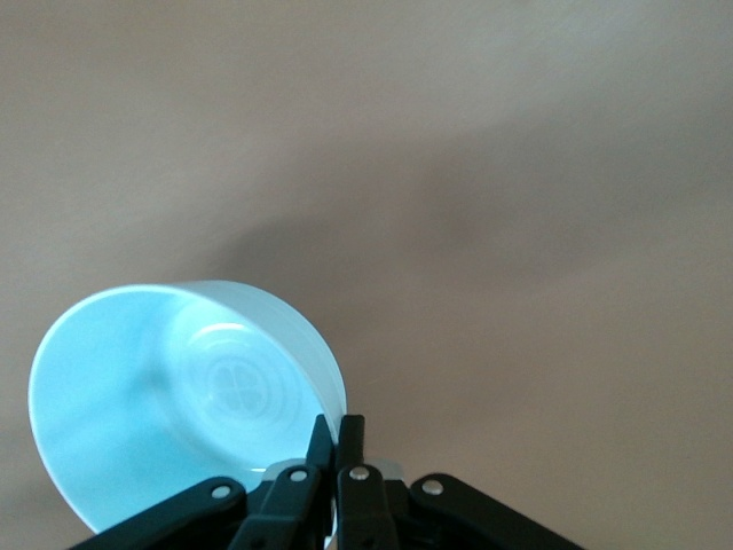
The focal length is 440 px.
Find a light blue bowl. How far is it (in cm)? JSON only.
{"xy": [168, 386], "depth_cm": 19.7}
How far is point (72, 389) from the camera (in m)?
0.17
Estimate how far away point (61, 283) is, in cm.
40.4
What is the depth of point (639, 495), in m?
0.41
